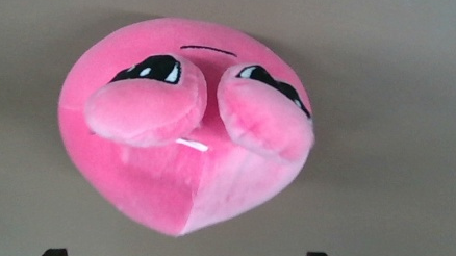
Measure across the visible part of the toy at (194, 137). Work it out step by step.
Actual span ~ 14.7 cm
Edge pixels: (137, 22), (234, 216)
Span in the image = sqrt((234 - 137)**2 + (216 - 22)**2) = 217 px
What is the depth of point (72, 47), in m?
0.34
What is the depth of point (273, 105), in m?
0.19
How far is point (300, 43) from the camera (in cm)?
35.0
